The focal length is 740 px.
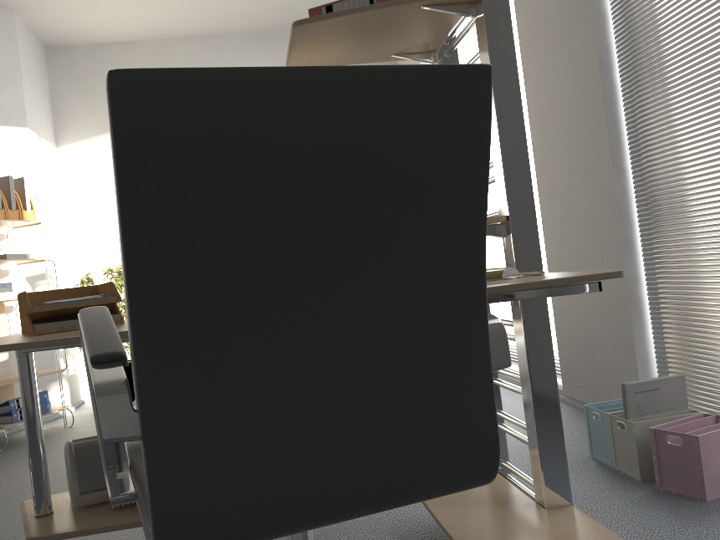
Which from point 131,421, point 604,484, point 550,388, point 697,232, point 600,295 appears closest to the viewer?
point 131,421

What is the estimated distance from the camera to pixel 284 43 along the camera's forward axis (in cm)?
650

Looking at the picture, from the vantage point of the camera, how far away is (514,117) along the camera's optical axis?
190 centimetres

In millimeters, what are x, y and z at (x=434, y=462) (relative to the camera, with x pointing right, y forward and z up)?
(102, 1021, -264)

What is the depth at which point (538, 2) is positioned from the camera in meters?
3.57

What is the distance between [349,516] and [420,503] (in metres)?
1.56

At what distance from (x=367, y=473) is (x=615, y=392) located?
258 centimetres

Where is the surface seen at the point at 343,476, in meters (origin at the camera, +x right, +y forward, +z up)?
(-0.02, 0.97, -0.27)

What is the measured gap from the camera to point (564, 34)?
3344 mm

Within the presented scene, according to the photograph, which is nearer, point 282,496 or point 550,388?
point 282,496

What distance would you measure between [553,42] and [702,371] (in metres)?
1.65

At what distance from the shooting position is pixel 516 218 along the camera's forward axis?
189 cm

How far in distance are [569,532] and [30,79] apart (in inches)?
211

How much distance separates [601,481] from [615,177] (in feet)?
4.13

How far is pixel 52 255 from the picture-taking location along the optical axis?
5.66m

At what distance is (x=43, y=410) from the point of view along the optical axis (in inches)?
185

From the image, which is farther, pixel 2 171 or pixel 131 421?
pixel 2 171

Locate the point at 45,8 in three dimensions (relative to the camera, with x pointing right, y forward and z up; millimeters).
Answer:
(-2312, 5400, 1921)

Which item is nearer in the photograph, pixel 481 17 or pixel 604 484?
pixel 481 17

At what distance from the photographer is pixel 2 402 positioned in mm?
4810

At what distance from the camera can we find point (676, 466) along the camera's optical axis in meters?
2.27

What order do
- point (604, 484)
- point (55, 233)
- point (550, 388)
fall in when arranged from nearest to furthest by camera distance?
point (550, 388) < point (604, 484) < point (55, 233)

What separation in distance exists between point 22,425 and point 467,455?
4743 mm
